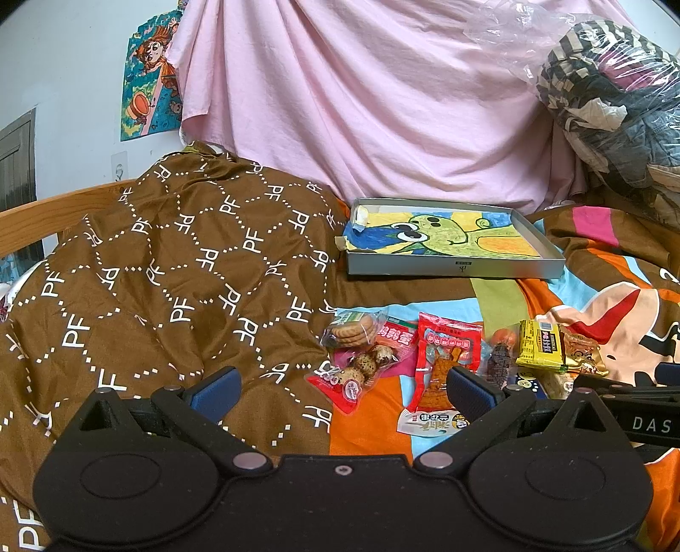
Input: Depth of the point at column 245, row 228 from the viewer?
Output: Roughly 0.422 meters
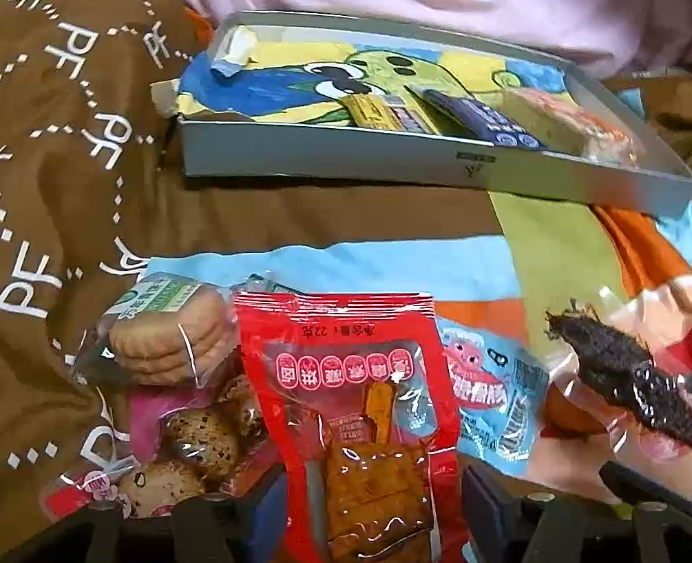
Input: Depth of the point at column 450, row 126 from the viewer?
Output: Roughly 0.332 meters
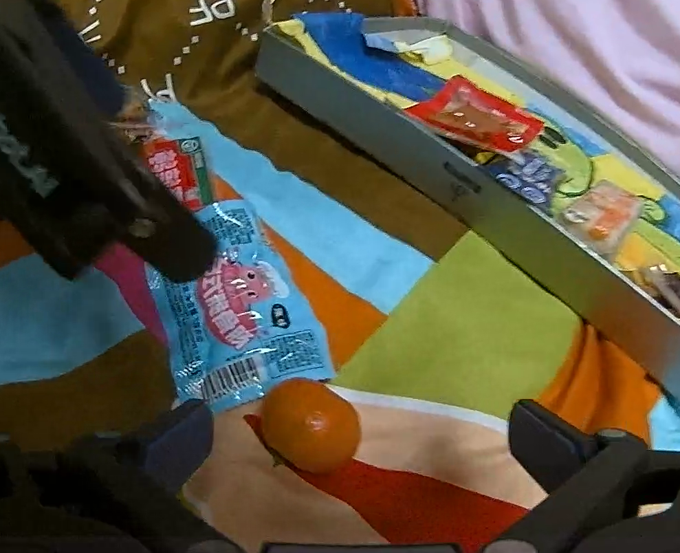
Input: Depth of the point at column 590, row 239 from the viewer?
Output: Roughly 0.232 meters
